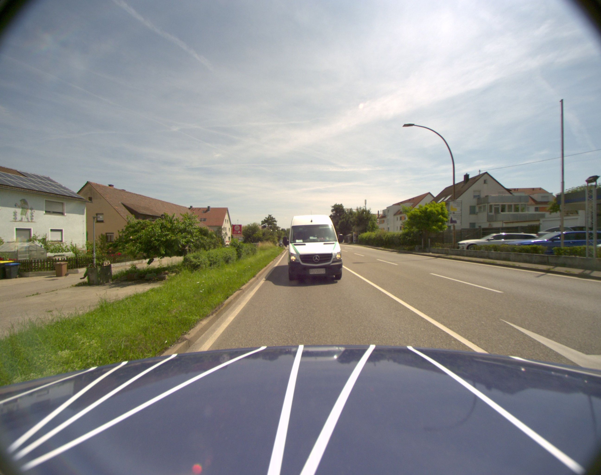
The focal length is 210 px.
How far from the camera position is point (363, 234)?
148 ft

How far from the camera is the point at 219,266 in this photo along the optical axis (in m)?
13.2

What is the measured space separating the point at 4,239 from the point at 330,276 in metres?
27.4

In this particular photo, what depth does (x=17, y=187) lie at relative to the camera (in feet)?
59.2

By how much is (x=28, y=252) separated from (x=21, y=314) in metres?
14.6

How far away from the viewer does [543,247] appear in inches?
449

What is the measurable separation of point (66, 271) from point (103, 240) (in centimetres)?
1983

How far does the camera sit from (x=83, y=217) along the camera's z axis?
23.7 meters

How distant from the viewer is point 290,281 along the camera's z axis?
7.76 metres

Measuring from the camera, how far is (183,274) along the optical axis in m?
9.19

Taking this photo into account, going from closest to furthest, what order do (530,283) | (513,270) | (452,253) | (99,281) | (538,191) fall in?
(530,283) → (513,270) → (99,281) → (452,253) → (538,191)

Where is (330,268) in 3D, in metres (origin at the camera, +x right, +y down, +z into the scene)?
(1.01, 0.98, 7.30)

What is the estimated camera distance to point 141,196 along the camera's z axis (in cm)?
3849

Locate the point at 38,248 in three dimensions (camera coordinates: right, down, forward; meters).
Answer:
(-20.44, 0.66, 16.39)

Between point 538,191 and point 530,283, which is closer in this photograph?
point 530,283

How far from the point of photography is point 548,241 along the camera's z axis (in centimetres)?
1142

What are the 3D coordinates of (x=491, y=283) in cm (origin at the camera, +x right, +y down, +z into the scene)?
(640, 146, 713)

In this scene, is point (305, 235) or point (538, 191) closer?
point (305, 235)

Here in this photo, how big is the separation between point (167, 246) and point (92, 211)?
29345 millimetres

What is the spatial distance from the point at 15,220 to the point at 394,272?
30.1 metres

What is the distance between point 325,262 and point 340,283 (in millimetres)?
1001

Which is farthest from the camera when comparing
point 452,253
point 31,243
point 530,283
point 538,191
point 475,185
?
point 538,191

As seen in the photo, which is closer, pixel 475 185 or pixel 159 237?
pixel 159 237
